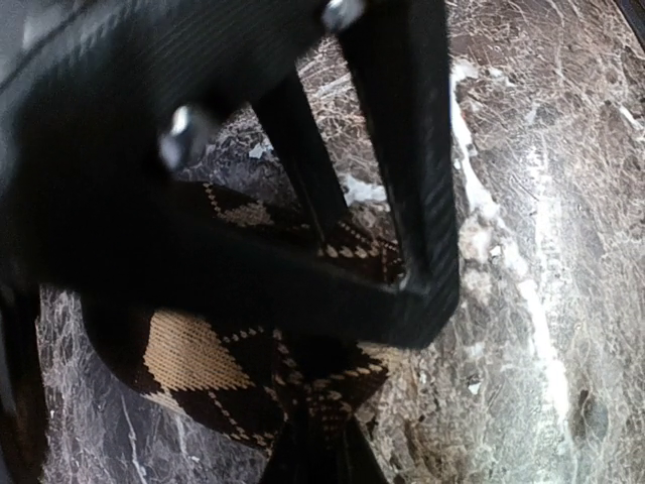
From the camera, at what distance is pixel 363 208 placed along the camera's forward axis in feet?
0.375

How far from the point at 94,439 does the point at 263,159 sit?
6.43 inches

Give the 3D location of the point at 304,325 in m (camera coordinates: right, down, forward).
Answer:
(-0.001, 0.013, 0.052)

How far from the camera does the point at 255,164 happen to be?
133 millimetres

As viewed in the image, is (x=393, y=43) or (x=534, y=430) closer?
(x=393, y=43)

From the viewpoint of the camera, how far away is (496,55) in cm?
10.9

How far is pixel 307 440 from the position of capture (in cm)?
7.3

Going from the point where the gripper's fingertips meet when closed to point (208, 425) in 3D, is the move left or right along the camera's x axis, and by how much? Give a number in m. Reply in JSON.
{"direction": "left", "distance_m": 0.039}

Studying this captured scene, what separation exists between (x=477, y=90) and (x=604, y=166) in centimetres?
5.4

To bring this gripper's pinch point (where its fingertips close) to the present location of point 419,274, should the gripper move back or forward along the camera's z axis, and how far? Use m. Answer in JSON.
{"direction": "back", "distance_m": 0.030}

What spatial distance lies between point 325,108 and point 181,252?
0.343 feet

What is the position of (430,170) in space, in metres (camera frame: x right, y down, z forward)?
(0.018, -0.011, 0.050)

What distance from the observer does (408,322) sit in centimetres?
6.4

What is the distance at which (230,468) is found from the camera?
0.109 meters

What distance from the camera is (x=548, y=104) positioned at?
0.323ft

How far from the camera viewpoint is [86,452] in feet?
0.443

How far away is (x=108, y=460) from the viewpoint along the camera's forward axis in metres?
0.129

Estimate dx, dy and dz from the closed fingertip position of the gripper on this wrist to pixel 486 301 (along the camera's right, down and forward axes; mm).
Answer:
(50, -34, 4)

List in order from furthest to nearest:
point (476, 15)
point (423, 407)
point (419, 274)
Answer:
point (476, 15) > point (423, 407) > point (419, 274)

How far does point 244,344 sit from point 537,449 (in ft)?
0.332

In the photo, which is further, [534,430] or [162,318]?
[162,318]

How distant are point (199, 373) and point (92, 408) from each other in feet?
0.293

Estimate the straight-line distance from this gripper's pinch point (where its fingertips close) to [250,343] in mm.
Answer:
35

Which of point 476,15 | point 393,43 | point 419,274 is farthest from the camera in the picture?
point 476,15

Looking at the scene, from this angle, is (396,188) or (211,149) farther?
(211,149)

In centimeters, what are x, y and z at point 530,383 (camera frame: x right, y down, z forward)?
(6.5, 4.2, 8.4)

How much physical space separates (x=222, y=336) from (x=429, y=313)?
74mm
